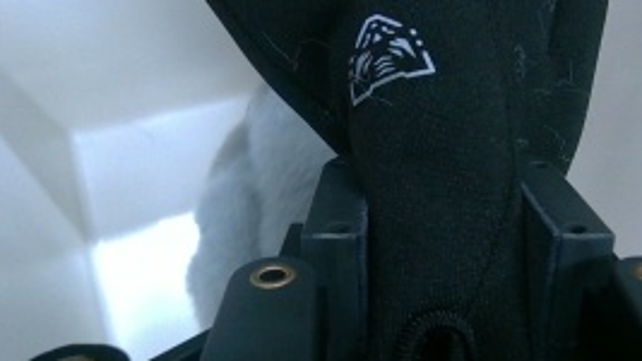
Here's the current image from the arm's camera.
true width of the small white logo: 0.6 inches
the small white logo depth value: 3.8 inches
